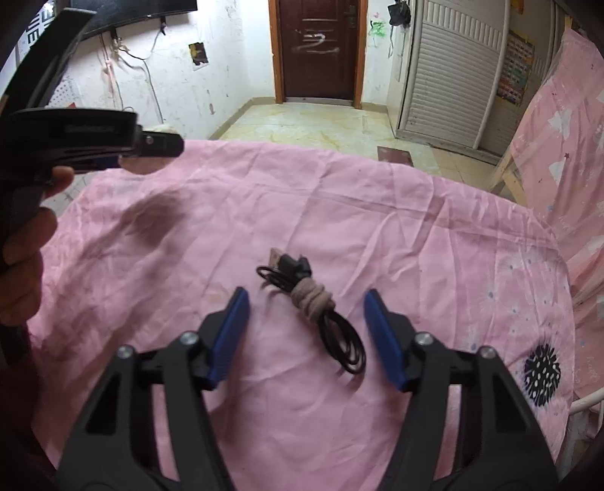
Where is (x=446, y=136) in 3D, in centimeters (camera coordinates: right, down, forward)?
(118.9, -86.4, 157.6)

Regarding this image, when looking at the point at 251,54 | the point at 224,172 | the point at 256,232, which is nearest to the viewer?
the point at 256,232

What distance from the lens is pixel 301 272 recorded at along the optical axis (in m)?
0.12

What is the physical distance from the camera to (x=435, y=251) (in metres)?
0.14

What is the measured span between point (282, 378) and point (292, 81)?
2.60 meters

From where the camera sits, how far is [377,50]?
1.56 metres

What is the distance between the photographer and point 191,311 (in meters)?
0.12

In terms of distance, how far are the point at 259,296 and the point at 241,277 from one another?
0.056ft

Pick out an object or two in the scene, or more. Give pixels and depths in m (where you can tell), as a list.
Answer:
- white ball [162, 129]: 0.138 m
- coiled black cable [313, 306]

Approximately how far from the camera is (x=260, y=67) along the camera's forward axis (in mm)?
1900

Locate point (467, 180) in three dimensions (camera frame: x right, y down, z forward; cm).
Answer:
(121.2, -43.2, 139.9)

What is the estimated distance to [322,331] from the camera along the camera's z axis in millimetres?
102

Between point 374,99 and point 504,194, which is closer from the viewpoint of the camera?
point 504,194

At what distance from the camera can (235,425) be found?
8.1 centimetres

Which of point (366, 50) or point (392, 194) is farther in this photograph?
point (366, 50)

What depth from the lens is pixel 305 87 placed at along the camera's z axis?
209.1cm

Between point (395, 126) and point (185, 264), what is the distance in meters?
2.01

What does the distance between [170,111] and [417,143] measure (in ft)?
6.16
